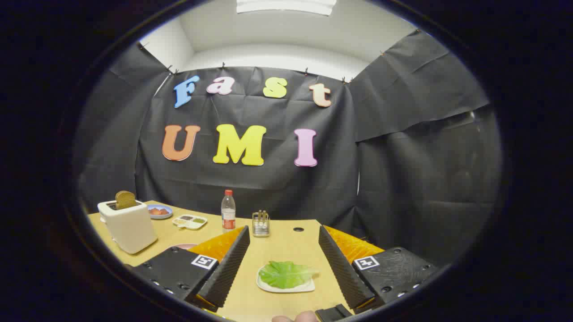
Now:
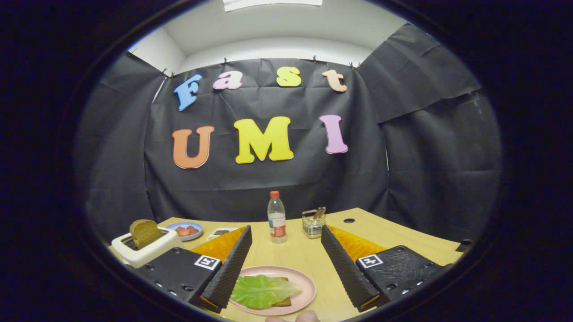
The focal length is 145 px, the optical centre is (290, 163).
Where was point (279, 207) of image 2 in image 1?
[230, 204]
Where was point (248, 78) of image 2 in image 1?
[238, 85]
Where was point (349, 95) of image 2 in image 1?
[332, 110]
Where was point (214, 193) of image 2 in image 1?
[189, 185]
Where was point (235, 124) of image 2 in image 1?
[218, 127]
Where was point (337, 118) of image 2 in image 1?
[312, 133]
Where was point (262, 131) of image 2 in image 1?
[239, 137]
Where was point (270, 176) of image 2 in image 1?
[240, 178]
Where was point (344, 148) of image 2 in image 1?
[313, 162]
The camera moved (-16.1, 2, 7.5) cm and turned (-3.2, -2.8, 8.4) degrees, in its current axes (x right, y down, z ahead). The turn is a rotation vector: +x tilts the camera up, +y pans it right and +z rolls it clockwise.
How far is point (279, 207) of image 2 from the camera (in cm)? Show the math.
Same point in image 1: (230, 204)
Lens distortion: too large to triangulate
Estimated depth ~ 47.9 cm
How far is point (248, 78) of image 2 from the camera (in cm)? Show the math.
Same point in image 1: (238, 85)
Lens distortion: too large to triangulate
Estimated depth ~ 88.2 cm
